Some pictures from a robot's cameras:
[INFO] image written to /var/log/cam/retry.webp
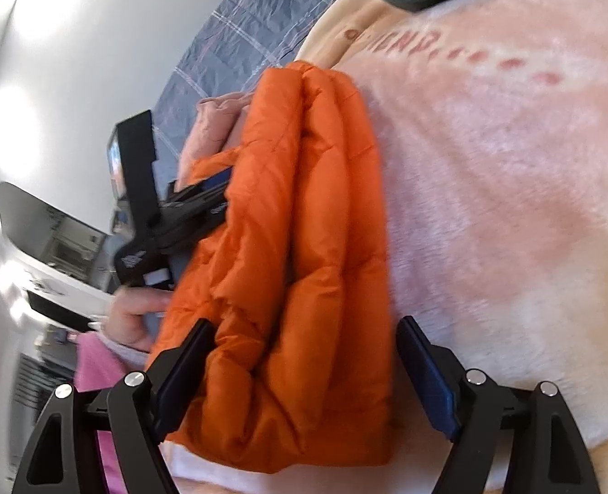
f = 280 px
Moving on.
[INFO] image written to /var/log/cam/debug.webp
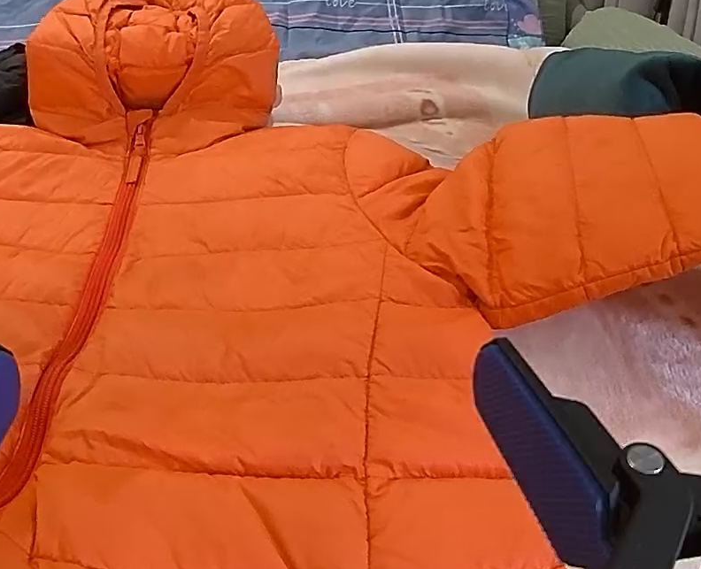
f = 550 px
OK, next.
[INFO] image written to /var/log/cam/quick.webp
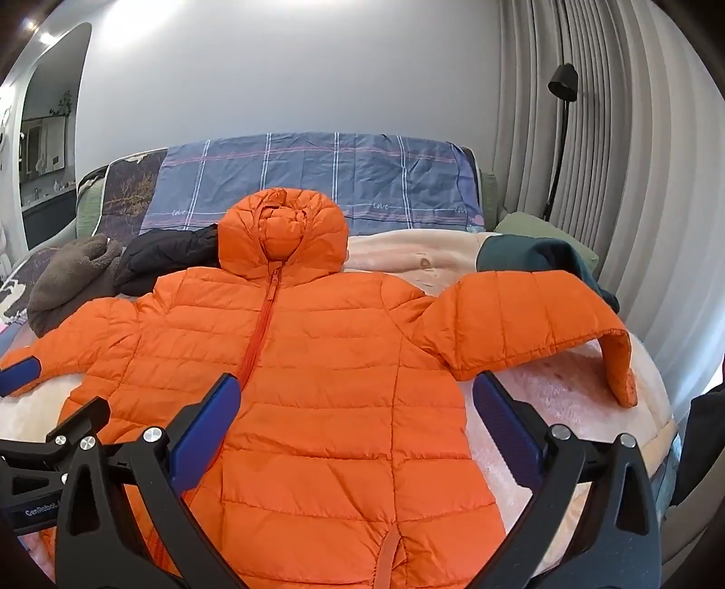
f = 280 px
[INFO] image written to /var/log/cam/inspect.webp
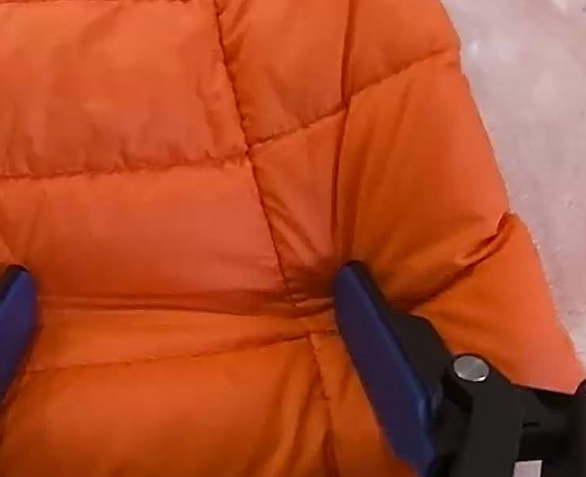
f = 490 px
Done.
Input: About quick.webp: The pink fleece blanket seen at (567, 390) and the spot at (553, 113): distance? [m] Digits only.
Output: 1.390
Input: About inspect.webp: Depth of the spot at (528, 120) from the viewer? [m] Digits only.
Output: 0.163
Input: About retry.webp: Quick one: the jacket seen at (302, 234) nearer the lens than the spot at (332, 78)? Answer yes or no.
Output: Yes
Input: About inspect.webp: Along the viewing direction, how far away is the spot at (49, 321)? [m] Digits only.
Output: 0.105
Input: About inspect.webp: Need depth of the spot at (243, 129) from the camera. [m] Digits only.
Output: 0.118
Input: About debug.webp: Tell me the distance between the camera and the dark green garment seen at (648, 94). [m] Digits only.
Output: 0.341
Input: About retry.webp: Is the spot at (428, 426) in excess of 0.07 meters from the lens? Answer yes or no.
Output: Yes
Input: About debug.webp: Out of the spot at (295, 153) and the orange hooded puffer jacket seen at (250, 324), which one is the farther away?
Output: spot at (295, 153)
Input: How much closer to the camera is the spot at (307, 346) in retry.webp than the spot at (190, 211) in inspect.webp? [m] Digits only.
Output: 0.021
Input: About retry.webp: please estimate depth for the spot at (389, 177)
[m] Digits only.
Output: 0.150
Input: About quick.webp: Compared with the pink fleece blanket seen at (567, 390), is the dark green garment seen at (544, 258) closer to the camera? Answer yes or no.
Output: No
